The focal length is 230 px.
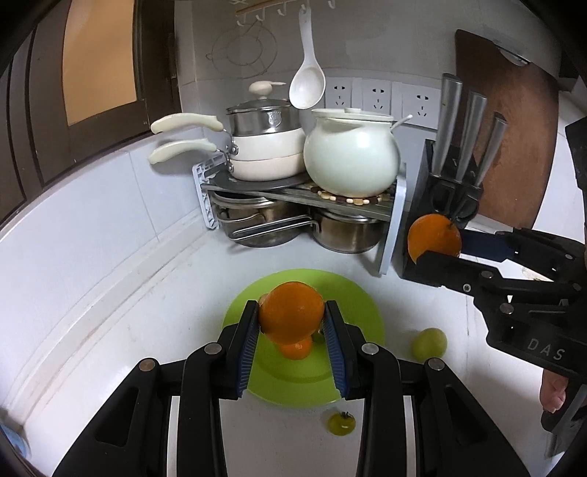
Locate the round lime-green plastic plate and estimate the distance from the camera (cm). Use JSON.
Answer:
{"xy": [352, 304], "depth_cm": 31.5}

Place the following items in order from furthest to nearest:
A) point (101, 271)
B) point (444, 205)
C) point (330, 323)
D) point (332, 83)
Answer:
point (332, 83) > point (101, 271) > point (444, 205) > point (330, 323)

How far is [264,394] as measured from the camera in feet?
0.70

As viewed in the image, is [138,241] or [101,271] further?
[138,241]

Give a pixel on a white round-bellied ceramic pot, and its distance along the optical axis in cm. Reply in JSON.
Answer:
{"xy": [352, 161], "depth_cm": 27.5}

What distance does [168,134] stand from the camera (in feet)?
1.18

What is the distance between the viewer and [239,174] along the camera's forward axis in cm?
39.0

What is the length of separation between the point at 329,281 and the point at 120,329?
1.214 feet

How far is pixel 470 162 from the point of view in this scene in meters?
0.20

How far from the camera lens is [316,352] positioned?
0.874ft

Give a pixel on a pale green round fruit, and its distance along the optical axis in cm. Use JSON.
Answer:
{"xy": [429, 343], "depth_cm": 22.3}

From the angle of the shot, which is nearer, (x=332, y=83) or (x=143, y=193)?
(x=143, y=193)

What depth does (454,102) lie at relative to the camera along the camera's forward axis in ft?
0.50

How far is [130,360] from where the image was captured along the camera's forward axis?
247 millimetres

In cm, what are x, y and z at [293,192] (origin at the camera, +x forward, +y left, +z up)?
(36.1, -0.4, 9.2)

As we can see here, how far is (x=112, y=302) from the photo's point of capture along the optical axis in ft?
1.04

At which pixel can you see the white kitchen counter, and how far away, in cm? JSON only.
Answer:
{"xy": [165, 312], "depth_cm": 32.7}

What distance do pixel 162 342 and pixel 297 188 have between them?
1.089 ft

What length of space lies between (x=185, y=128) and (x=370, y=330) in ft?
1.64

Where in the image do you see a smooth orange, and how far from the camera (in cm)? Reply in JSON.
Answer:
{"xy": [291, 312], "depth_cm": 10.3}

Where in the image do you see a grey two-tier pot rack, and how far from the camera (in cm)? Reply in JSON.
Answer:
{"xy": [392, 234], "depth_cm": 30.2}

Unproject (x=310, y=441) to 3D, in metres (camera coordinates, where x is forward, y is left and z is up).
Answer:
(0.177, -0.021, -0.208)

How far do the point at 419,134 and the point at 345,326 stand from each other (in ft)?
1.49
